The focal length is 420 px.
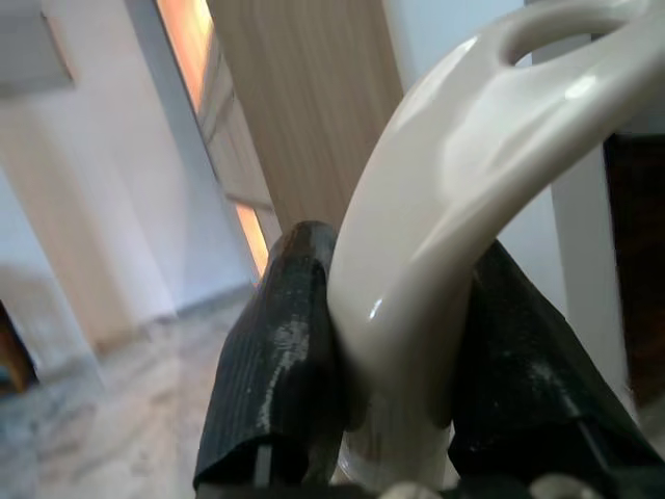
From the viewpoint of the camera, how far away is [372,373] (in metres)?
0.061

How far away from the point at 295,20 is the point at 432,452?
1.046 meters

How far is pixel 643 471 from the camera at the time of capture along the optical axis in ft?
0.209

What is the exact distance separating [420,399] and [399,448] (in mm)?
13

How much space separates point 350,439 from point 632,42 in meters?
0.080

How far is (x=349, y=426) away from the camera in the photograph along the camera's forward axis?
70 millimetres

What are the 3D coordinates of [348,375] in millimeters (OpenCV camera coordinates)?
(3, 20, 63)

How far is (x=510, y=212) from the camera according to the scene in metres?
0.070

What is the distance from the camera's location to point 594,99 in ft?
0.218

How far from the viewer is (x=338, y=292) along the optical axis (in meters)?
0.064

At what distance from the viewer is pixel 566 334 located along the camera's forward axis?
0.205 feet

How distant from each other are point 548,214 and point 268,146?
647 mm

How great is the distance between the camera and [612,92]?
2.59 inches

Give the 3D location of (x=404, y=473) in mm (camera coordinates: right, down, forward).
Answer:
(13, 41, 75)

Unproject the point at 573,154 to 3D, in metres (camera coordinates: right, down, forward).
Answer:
(0.040, -0.015, 0.069)

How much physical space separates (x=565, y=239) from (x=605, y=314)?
8.36 inches

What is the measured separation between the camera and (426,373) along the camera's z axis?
0.199 ft

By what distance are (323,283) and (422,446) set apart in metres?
0.033
